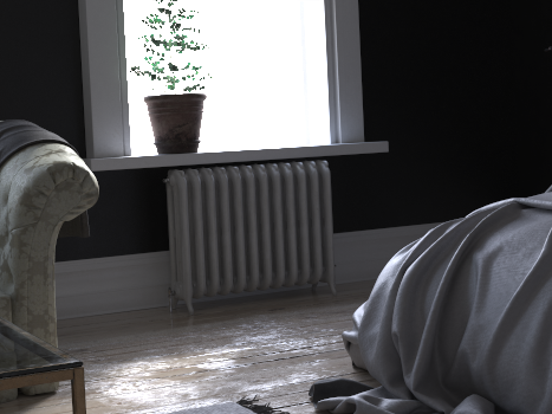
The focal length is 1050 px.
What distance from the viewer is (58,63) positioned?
591 cm

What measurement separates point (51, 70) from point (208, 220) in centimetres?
124

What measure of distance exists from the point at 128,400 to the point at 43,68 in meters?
2.45

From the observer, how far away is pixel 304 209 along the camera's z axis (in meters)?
6.31

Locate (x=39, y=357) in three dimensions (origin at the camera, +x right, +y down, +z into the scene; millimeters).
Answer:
(-517, 329, 2278)

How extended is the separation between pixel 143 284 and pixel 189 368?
1651 mm

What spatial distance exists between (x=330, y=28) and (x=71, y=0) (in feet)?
5.58

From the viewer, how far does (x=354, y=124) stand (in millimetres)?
6750

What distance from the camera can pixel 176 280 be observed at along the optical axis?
6.12 metres

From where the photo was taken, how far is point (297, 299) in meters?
6.32

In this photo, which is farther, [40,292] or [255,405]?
[40,292]

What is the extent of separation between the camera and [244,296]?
652 cm

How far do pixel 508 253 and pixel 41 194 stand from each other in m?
1.83

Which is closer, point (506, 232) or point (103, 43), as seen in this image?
point (506, 232)

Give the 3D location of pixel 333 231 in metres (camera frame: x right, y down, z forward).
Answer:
(0.37, 0.16, 6.88)

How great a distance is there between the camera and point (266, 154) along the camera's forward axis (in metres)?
6.26

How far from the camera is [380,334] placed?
3.94 metres

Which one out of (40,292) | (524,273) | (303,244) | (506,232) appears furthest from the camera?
(303,244)

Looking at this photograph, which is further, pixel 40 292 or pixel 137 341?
pixel 137 341

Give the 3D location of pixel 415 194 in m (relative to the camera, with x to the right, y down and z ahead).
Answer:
(0.94, -0.09, 7.18)

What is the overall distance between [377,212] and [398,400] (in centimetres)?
344

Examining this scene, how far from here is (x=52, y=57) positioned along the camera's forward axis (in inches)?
232

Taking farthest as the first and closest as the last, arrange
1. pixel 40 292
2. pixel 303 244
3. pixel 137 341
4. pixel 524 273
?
1. pixel 303 244
2. pixel 137 341
3. pixel 40 292
4. pixel 524 273
